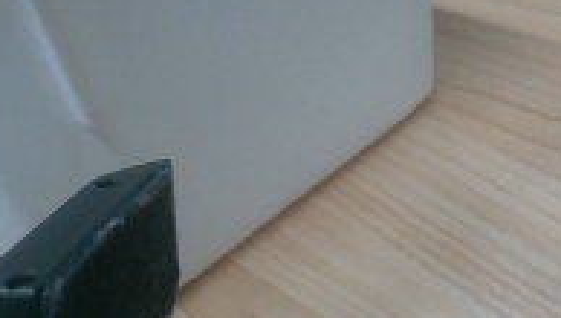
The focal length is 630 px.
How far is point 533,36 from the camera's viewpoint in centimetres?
26.4

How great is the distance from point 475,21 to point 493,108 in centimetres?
7.3

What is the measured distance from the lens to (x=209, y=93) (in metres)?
0.163

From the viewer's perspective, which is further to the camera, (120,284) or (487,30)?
(487,30)

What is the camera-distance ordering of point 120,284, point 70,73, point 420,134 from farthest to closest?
point 420,134 → point 70,73 → point 120,284

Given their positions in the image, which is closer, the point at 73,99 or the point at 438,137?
the point at 73,99

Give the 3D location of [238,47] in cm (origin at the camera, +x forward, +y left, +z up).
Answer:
(16.3, 1.0, 2.8)

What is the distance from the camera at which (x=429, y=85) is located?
0.230 m

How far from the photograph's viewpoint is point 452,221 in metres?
0.188

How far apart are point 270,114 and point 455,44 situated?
0.126 metres

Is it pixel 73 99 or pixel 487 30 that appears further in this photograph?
pixel 487 30

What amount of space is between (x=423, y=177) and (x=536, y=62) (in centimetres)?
8.4

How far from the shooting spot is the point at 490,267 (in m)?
0.171

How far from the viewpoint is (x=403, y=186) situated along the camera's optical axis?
205 mm

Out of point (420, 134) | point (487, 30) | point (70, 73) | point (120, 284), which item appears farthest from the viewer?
point (487, 30)

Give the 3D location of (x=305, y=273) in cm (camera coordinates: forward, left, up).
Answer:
(18.4, -0.8, -3.3)

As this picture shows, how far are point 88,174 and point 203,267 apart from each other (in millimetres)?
52

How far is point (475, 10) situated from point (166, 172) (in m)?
0.237

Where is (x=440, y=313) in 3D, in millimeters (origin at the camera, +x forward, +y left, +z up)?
(163, -43, -41)

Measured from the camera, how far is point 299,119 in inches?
7.45

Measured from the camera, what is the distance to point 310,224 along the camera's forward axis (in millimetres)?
200

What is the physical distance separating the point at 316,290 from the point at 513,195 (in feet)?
0.228

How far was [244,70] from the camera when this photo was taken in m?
0.168
